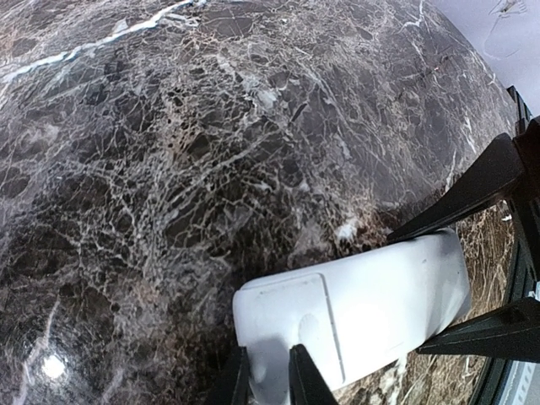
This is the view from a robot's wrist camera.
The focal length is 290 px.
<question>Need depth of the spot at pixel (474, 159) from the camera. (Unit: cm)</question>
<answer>Around 21.3 cm.</answer>
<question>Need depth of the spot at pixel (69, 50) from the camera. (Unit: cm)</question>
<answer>Around 11.6 cm.</answer>
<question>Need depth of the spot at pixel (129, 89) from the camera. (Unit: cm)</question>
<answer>Around 12.2 cm.</answer>
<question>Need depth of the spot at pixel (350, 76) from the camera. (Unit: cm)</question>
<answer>Around 17.8 cm.</answer>
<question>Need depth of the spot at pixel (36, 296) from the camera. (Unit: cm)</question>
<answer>Around 8.4 cm.</answer>
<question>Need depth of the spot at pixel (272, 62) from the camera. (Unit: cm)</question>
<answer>Around 15.7 cm.</answer>
